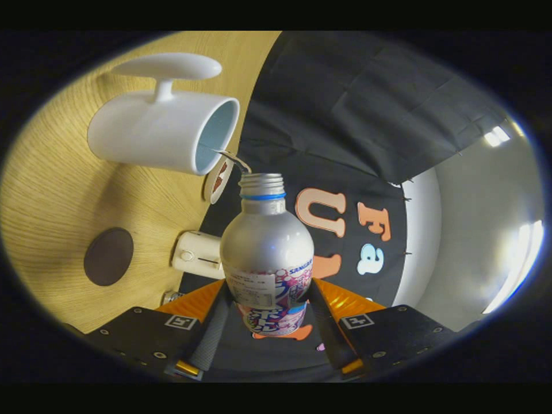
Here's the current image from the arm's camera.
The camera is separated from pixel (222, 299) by 11 cm.
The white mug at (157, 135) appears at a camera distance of 7 cm.
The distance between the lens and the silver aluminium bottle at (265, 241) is 10 cm.
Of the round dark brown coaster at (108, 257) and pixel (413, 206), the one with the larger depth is pixel (413, 206).
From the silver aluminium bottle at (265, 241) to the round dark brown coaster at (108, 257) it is 18 cm.
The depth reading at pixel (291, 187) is 96 cm.
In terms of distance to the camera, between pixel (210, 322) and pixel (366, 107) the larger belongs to pixel (366, 107).
